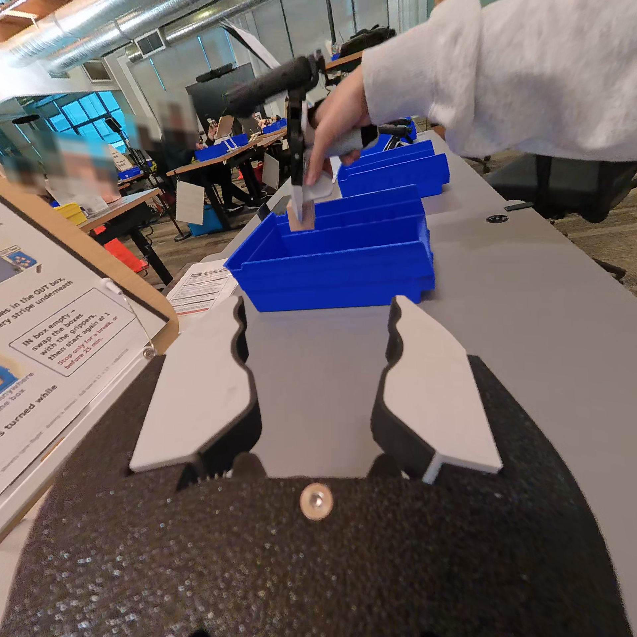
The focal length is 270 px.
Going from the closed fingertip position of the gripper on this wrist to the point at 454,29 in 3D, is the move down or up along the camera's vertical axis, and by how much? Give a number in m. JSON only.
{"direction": "up", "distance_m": 0.276}

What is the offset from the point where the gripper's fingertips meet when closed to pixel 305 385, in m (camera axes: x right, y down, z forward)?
(-0.016, 0.091, 0.177)

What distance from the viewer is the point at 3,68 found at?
464.8 centimetres

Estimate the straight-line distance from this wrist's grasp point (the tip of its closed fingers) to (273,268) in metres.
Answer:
0.25

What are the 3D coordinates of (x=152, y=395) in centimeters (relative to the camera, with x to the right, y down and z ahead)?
(-4.6, 2.1, 7.4)

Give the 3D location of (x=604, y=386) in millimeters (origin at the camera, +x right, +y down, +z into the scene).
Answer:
(252, 60, 236)

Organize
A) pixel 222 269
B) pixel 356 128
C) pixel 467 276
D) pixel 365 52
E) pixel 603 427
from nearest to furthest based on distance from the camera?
1. pixel 603 427
2. pixel 365 52
3. pixel 356 128
4. pixel 467 276
5. pixel 222 269

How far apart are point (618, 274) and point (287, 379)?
5.366ft

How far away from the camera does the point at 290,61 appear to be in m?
0.31

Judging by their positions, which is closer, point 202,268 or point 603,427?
point 603,427

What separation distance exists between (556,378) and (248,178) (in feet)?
13.90

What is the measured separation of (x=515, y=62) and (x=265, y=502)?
410mm

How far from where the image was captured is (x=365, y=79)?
0.29 m

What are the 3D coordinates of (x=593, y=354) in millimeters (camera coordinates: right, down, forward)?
(267, 35, 260)

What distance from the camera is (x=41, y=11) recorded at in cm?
417.3

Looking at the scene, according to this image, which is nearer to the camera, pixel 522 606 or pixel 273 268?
pixel 522 606

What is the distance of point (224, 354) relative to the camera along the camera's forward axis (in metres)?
0.09

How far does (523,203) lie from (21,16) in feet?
24.24

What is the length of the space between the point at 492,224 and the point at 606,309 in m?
0.25

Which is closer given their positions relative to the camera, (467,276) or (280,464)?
(280,464)

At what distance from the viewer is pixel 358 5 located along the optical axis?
479.3 cm

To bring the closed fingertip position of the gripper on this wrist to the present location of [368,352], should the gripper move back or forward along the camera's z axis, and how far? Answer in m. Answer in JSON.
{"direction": "forward", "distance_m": 0.193}

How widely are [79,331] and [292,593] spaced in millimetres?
304

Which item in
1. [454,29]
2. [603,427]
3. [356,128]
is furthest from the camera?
[356,128]

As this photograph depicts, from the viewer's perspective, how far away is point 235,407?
0.232ft

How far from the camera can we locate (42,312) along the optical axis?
236mm

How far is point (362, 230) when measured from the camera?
51.6 cm
